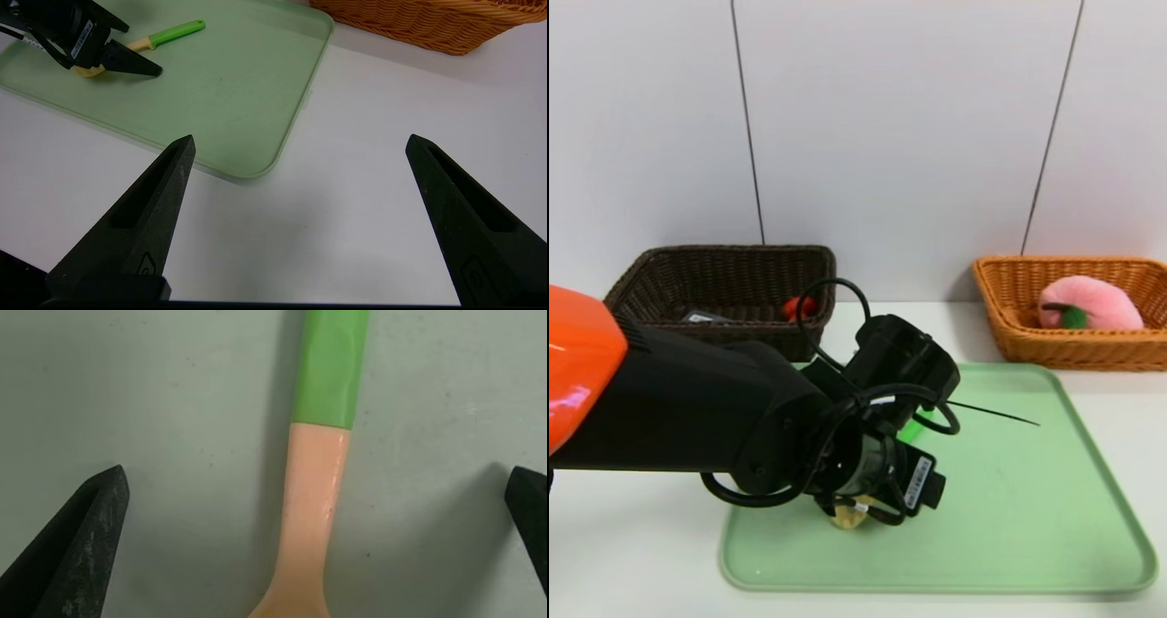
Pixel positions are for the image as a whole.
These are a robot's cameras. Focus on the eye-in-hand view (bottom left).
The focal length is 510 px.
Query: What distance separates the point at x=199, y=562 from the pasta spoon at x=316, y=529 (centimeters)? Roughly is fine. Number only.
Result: 3
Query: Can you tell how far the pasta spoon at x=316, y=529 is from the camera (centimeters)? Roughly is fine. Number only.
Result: 11
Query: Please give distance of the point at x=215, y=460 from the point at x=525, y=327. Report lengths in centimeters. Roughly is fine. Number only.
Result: 8
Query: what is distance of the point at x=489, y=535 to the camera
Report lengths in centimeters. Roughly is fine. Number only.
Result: 13
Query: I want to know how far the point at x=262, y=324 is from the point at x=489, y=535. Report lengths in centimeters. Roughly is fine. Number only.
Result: 8
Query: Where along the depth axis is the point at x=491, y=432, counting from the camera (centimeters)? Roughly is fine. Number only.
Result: 13
